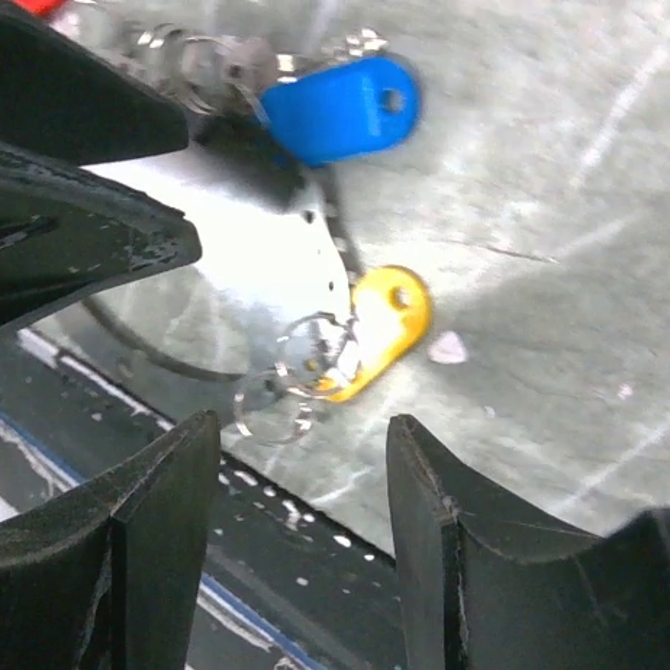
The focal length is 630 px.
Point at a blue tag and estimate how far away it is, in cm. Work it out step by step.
Location: (344, 112)
Edge pixels: (332, 69), (356, 155)
Apparent size = sqrt((356 - 332)**2 + (155 - 69)**2) = 89 px
True size ~ 2.2 cm
Distance from the camera = focal length * true size / apparent size = 630 * 2.2 / 89 = 15.6 cm
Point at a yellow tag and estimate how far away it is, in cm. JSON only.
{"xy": [390, 298], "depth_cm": 16.9}
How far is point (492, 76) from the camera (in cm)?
13.8
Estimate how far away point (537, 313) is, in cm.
14.7
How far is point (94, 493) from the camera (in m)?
0.092
